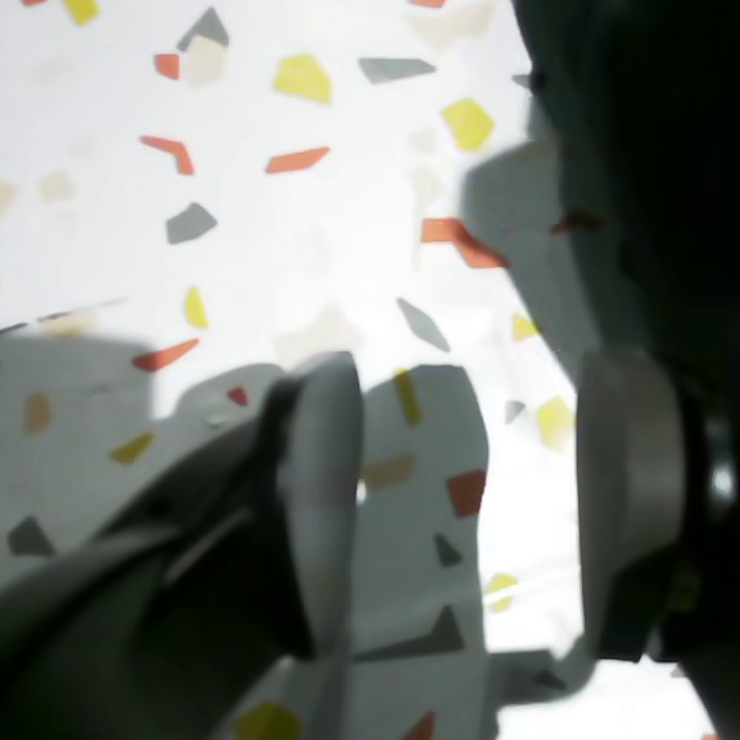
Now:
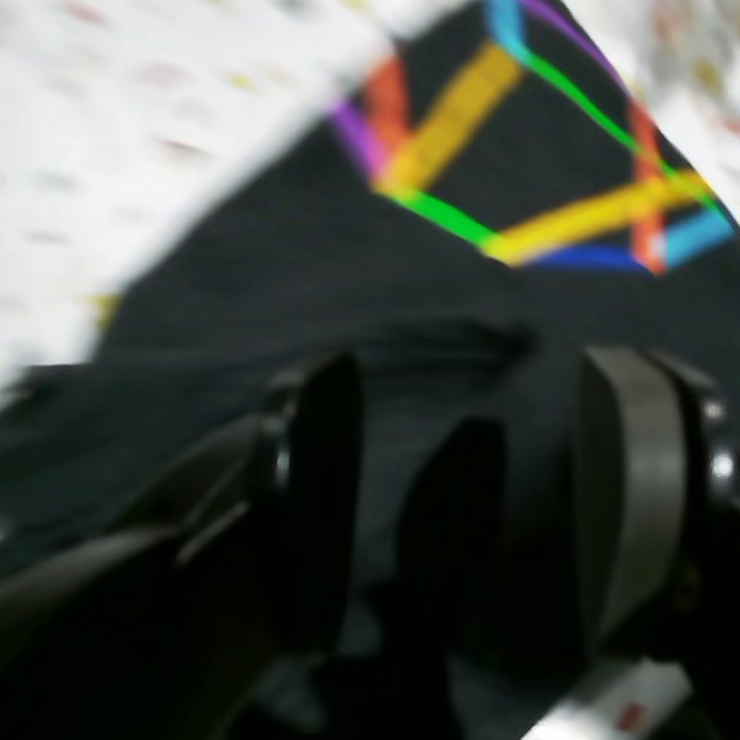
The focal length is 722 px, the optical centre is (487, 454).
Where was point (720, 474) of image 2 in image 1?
on the gripper
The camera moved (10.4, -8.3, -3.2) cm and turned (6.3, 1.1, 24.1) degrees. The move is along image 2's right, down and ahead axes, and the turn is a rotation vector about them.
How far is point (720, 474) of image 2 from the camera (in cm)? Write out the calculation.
In image 1: it moves with the camera, so can't triangulate
Estimated depth ≈ 8.7 cm
